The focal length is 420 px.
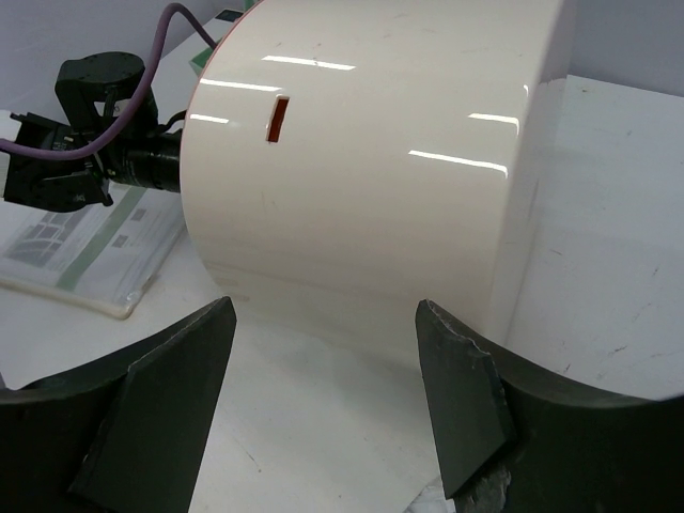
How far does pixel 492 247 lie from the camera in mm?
165

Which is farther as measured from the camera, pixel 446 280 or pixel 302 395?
pixel 302 395

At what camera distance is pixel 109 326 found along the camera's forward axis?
1.597ft

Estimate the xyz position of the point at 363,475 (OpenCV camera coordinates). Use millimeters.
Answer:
(17, 164, 322)

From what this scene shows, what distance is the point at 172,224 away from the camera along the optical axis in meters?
0.552

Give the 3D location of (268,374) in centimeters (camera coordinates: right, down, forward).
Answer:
(-6.9, 10.5, 39.3)

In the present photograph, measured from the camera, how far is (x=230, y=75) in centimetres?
20.5

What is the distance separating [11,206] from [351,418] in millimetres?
706

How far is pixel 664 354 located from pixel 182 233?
0.514 m

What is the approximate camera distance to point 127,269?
1.737ft

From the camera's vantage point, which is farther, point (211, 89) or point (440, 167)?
point (211, 89)

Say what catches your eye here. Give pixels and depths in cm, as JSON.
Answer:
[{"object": "cream wall", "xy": [374, 160], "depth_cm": 17.5}]

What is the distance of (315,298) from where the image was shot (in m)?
0.219

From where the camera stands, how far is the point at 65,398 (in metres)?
0.062

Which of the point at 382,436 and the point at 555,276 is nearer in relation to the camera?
the point at 382,436

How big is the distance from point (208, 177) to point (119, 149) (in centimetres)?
21.8

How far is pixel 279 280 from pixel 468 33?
5.76 inches

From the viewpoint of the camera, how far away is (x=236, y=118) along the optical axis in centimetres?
19.7
